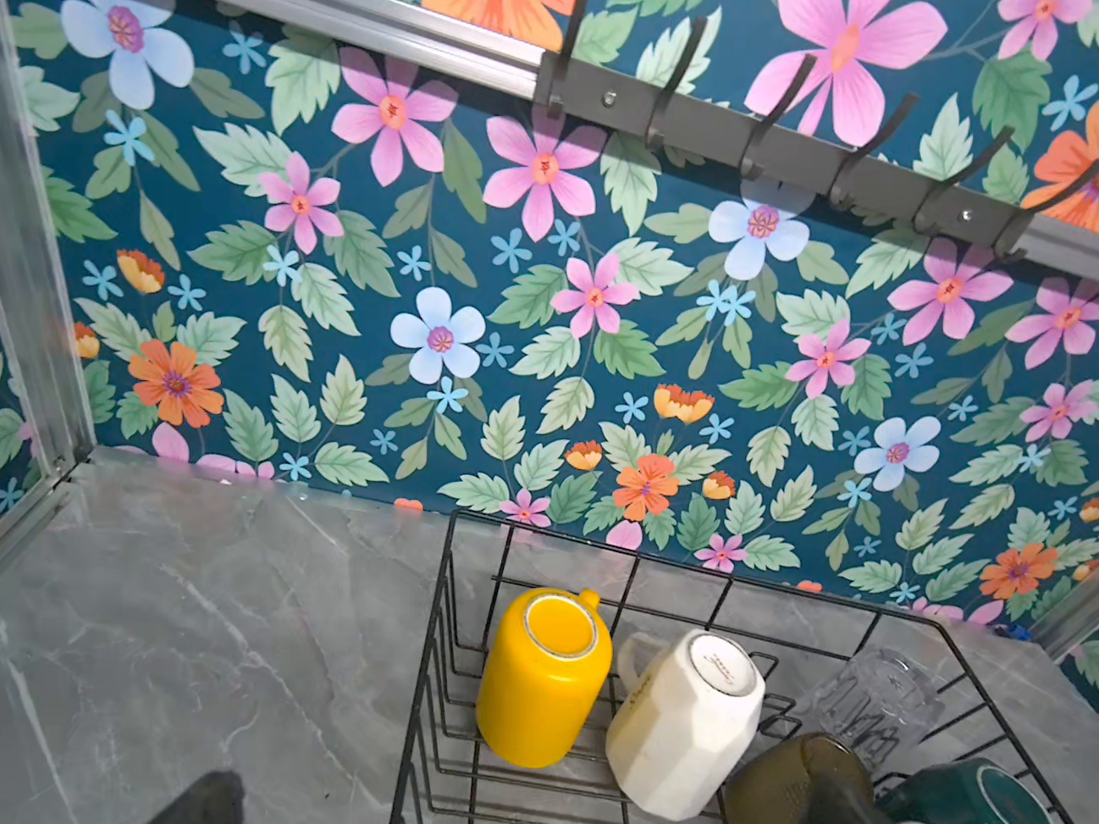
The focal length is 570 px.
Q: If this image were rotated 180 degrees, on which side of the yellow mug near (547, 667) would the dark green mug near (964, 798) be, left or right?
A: Left.
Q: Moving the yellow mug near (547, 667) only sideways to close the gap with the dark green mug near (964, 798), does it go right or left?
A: Right.
